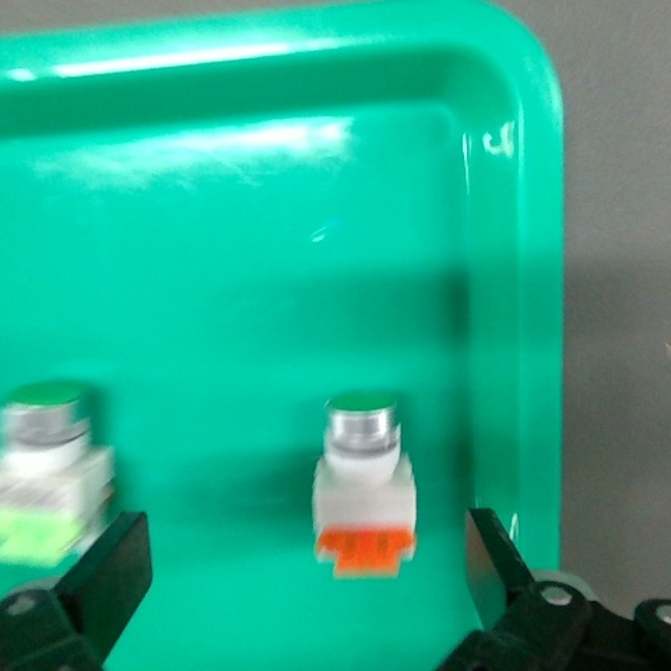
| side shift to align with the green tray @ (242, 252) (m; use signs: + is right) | -0.028 |
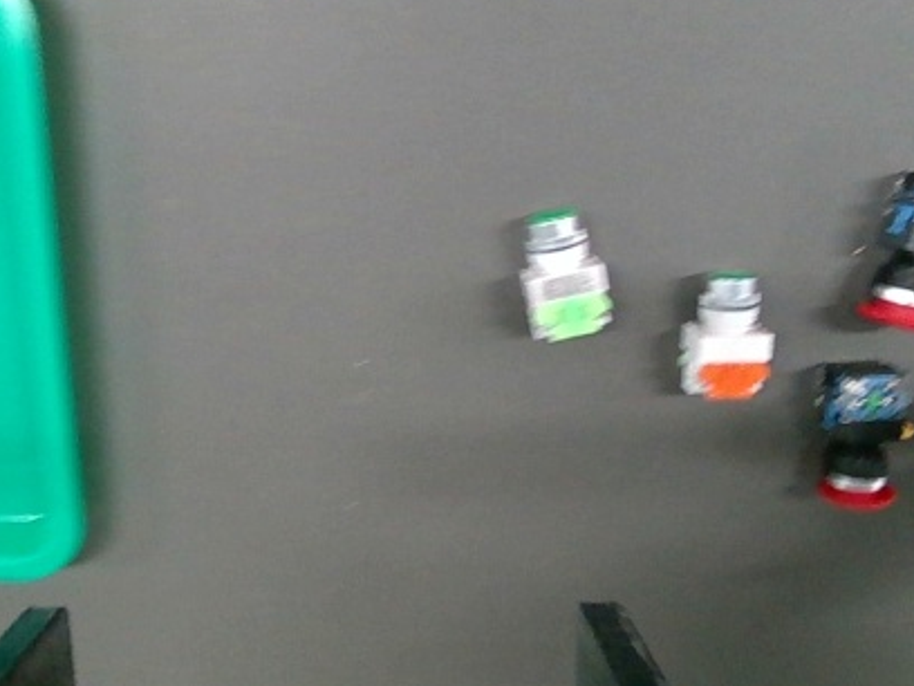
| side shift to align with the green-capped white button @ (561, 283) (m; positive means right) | +0.099 |
